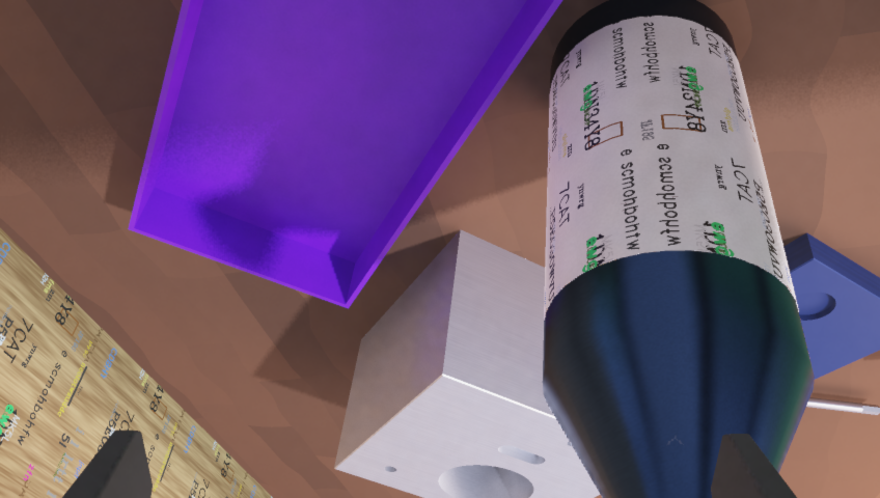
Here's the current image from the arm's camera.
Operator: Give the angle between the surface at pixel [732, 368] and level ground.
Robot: 62 degrees
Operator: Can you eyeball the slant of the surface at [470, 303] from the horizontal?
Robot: 90 degrees
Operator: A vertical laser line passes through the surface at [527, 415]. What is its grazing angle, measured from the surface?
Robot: 90 degrees
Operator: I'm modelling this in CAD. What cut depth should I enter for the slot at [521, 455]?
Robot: 5 mm
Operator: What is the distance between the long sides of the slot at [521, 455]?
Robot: 9 mm
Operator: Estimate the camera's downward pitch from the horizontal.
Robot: 40 degrees
